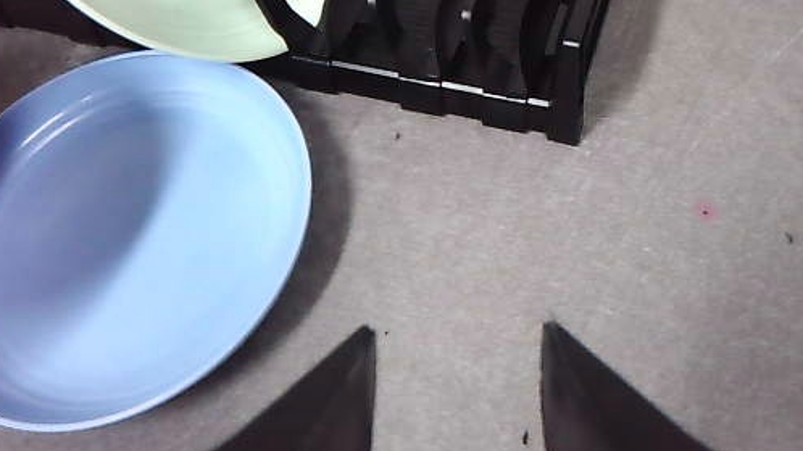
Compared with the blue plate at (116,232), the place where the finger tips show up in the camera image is lower.
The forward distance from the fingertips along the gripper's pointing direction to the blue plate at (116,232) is 22.7 cm.
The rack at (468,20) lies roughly 22.0 cm from the fingertips.
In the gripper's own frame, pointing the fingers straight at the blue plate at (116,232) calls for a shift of 17.0 cm left and 8.8 cm down.
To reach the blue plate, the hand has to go left.
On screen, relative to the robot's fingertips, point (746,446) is lower.
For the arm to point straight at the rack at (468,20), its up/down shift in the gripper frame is 2.0 cm up.
